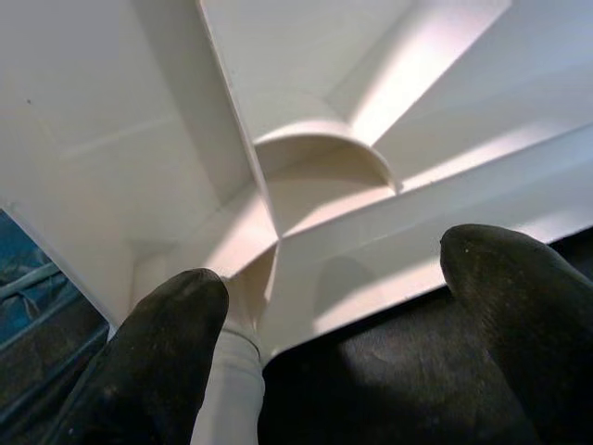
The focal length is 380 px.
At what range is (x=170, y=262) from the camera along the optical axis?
13.3 cm

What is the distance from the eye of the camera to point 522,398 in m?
0.071

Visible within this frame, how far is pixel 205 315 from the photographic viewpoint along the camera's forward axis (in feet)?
0.289

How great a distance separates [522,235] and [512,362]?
0.026 meters

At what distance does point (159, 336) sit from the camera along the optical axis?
68 millimetres

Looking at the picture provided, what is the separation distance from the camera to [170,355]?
69 mm

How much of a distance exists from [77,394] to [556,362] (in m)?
0.076

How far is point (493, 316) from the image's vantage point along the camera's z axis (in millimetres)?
78

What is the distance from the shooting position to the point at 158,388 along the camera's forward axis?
0.066m

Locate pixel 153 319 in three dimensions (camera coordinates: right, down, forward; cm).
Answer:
(-2.7, 1.9, 7.0)

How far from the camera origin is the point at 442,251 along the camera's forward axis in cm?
10.2

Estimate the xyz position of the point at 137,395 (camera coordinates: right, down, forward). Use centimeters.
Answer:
(-2.6, 2.8, 6.0)

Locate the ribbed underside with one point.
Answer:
[305,177]
